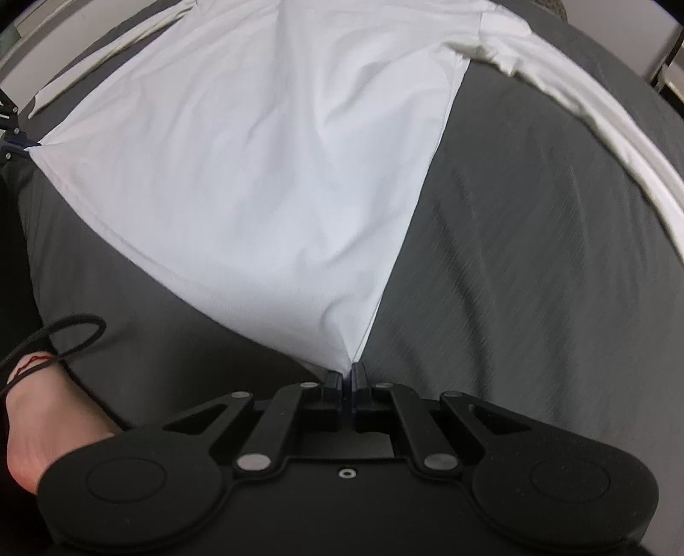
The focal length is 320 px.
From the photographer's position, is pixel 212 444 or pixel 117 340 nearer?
pixel 212 444

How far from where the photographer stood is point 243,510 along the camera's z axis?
4.1cm

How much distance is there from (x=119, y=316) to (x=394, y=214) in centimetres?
20.2

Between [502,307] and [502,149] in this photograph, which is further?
[502,149]

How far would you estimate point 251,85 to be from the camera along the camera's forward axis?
0.747 feet

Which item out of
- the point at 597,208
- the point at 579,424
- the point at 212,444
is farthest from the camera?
the point at 597,208

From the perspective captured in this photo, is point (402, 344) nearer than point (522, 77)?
Yes

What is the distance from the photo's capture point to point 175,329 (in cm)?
18.3

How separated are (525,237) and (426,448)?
0.19 metres

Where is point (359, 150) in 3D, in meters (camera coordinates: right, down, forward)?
(0.009, -0.102, 0.205)

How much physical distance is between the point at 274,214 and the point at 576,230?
8.96 inches

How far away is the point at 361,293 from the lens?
7.11 inches

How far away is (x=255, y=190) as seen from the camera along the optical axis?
19.5 centimetres

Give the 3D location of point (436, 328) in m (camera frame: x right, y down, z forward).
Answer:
(0.054, 0.018, 0.184)

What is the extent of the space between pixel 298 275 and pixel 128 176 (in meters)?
0.18

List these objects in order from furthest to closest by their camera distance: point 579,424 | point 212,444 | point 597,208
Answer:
point 597,208 > point 579,424 > point 212,444

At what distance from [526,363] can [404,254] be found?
0.10 m

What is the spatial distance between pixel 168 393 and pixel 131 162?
0.637ft

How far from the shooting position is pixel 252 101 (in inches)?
8.71

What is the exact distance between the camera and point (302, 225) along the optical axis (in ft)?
0.62

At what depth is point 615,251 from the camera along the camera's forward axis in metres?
0.20

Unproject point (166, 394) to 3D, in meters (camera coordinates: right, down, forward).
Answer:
(-0.113, 0.061, 0.172)

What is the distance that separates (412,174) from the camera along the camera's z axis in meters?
0.20
